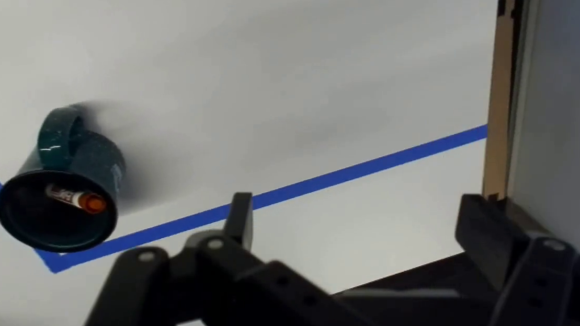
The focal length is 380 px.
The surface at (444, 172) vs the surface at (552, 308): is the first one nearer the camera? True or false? false
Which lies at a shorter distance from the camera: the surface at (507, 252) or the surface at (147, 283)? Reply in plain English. Between the surface at (507, 252) and the surface at (147, 283), the lens is nearest to the surface at (147, 283).
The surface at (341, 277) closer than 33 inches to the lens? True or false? true
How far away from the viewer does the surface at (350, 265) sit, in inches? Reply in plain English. From the viewpoint of this photo, the surface at (350, 265) is 25.0 inches away.
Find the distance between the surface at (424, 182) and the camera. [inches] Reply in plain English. The image puts the surface at (424, 182) at a depth of 22.4 inches.
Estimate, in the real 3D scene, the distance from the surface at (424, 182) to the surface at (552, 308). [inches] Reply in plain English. A string stretched from the surface at (424, 182) to the surface at (552, 308) would measure 19.9 inches.
